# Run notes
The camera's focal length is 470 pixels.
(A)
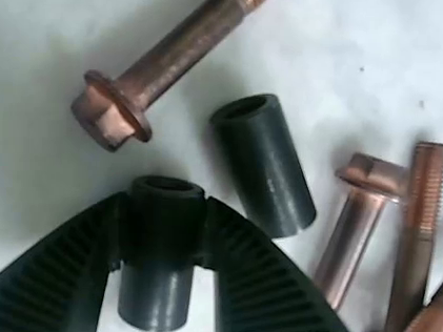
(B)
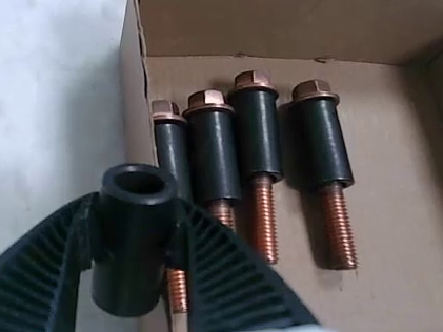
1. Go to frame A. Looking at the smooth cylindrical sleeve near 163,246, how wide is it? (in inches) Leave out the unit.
0.8
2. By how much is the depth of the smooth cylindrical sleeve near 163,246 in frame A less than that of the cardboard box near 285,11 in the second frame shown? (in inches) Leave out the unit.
3.0
